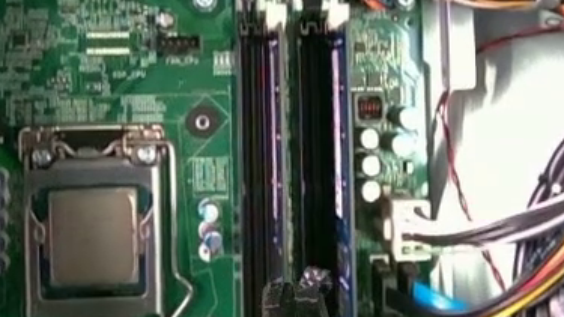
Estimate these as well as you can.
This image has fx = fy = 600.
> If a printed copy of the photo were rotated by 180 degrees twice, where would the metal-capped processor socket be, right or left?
left
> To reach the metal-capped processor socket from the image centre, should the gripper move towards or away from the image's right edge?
away from
